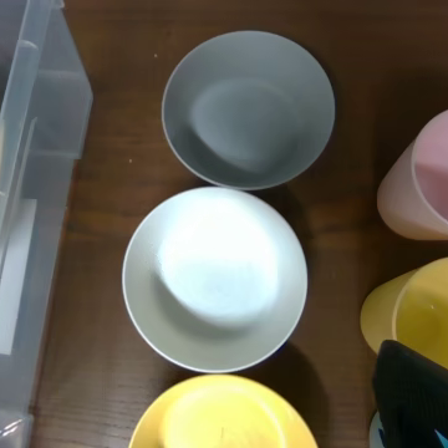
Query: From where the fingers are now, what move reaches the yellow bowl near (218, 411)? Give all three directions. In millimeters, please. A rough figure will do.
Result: Right: 31 mm, down: 170 mm, forward: 134 mm
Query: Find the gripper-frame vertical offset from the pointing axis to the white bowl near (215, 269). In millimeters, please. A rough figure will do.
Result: Down: 87 mm
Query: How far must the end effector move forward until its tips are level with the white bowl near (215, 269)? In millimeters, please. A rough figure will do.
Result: 191 mm
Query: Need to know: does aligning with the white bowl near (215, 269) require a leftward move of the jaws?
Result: Nope
